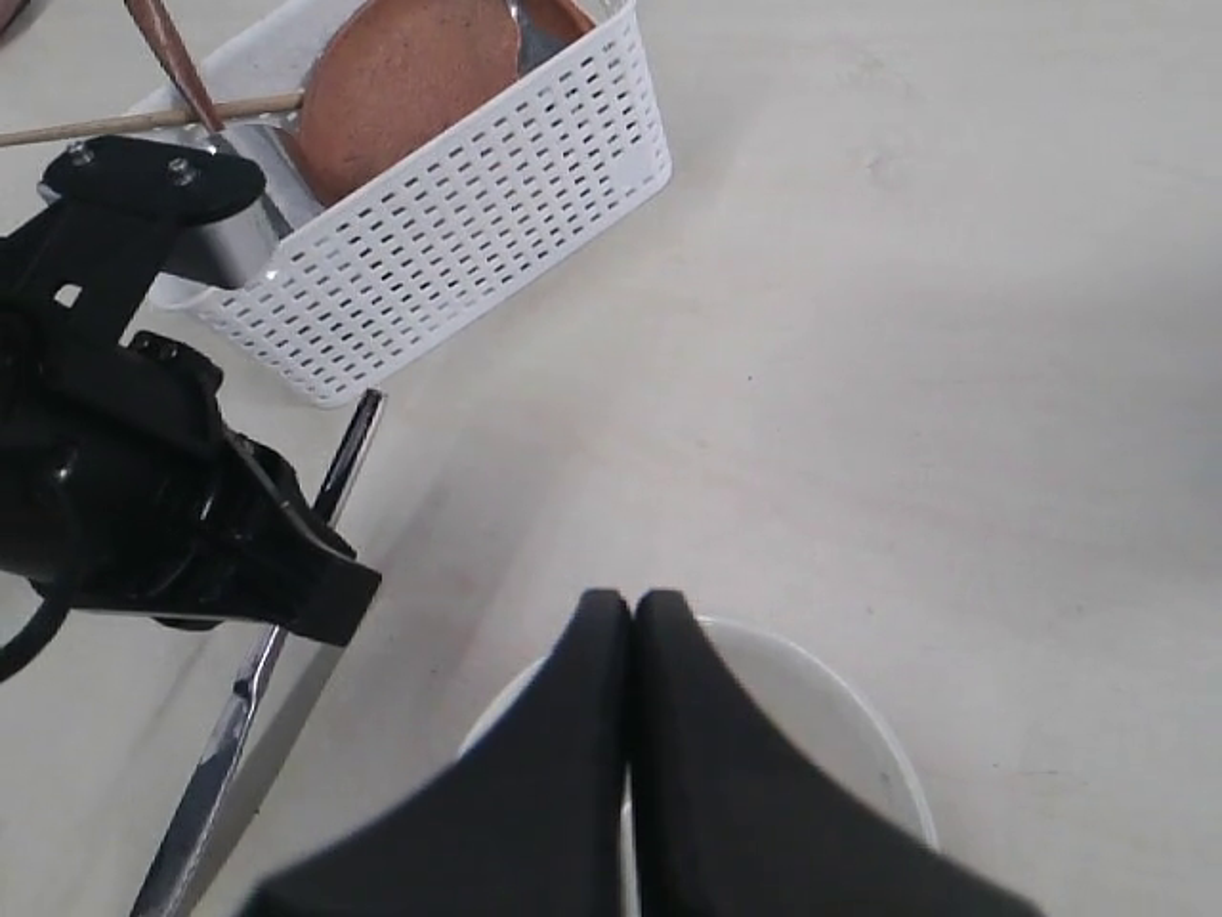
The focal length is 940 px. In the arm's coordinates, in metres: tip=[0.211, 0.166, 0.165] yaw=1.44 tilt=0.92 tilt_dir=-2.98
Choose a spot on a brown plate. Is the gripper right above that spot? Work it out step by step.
Brown plate: at (411, 79)
Going straight down, the gripper lands at: (818, 838)
Offset right in the image ≈ -0.146 m
Offset up in the image ≈ 0.313 m
Image right, in the arm's axes = (cos(yaw), sin(yaw)) = (cos(1.44), sin(1.44)) = (0.130, 0.991)
Image up, in the arm's axes = (-sin(yaw), cos(yaw)) = (-0.991, 0.130)
Move = offset right * image right + offset up * image up = -0.146 * (0.130, 0.991) + 0.313 * (-0.991, 0.130) = (-0.329, -0.104) m
Goal = tip + move = (0.211, 0.166) + (-0.329, -0.104) = (-0.118, 0.062) m
Distance to move = sqrt((-0.329)^2 + (-0.104)^2) = 0.345 m
Lined up (within 0.02 m)? 0.345 >= 0.02, so no
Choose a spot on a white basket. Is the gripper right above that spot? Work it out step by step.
White basket: at (461, 230)
Going straight down, the gripper lands at: (818, 838)
Offset right in the image ≈ -0.115 m
Offset up in the image ≈ 0.222 m
Image right, in the arm's axes = (cos(yaw), sin(yaw)) = (cos(1.44), sin(1.44)) = (0.130, 0.991)
Image up, in the arm's axes = (-sin(yaw), cos(yaw)) = (-0.991, 0.130)
Move = offset right * image right + offset up * image up = -0.115 * (0.130, 0.991) + 0.222 * (-0.991, 0.130) = (-0.235, -0.085) m
Goal = tip + move = (0.211, 0.166) + (-0.235, -0.085) = (-0.024, 0.081) m
Distance to move = sqrt((-0.235)^2 + (-0.085)^2) = 0.250 m
Lined up (within 0.02 m)? 0.250 >= 0.02, so no
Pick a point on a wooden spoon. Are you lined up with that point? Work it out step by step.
Wooden spoon: at (174, 58)
Going straight down, the gripper lands at: (818, 838)
Offset right in the image ≈ -0.207 m
Offset up in the image ≈ 0.273 m
Image right, in the arm's axes = (cos(yaw), sin(yaw)) = (cos(1.44), sin(1.44)) = (0.130, 0.991)
Image up, in the arm's axes = (-sin(yaw), cos(yaw)) = (-0.991, 0.130)
Move = offset right * image right + offset up * image up = -0.207 * (0.130, 0.991) + 0.273 * (-0.991, 0.130) = (-0.297, -0.170) m
Goal = tip + move = (0.211, 0.166) + (-0.297, -0.170) = (-0.086, -0.004) m
Distance to move = sqrt((-0.297)^2 + (-0.170)^2) = 0.342 m
Lined up (within 0.02 m)? 0.342 >= 0.02, so no
